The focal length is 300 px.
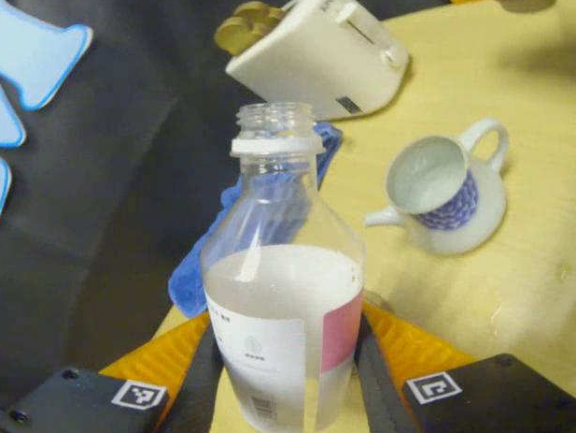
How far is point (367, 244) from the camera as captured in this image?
11.27 inches

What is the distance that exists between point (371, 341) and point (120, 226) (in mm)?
427

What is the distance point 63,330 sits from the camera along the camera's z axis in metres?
0.424

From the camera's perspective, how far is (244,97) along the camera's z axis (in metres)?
0.436

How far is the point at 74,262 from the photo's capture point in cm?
39.7

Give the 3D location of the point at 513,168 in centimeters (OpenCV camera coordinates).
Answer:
(18.9, -3.8, 19.4)

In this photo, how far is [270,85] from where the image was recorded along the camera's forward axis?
1.193 feet

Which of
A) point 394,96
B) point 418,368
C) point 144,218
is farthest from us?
point 144,218

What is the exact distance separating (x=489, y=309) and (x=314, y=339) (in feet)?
0.509

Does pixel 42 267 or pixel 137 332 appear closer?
pixel 42 267

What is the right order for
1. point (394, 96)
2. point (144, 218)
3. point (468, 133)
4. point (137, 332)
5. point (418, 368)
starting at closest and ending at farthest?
point (418, 368)
point (468, 133)
point (394, 96)
point (144, 218)
point (137, 332)

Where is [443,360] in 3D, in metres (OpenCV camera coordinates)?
(0.056, 0.061, 0.085)

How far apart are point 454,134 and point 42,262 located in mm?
619

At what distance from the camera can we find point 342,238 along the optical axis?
10.0 centimetres

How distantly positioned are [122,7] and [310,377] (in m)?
0.542

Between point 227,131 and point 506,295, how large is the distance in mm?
436

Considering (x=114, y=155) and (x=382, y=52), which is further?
(x=114, y=155)

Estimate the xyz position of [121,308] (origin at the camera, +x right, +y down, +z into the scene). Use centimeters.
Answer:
(-30.0, 20.1, 46.5)

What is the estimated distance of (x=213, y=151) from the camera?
446mm

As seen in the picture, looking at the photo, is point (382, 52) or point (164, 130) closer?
point (382, 52)

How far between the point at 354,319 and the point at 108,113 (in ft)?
1.411

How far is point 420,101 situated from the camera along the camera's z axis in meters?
0.312

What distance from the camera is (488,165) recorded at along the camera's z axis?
17.7cm
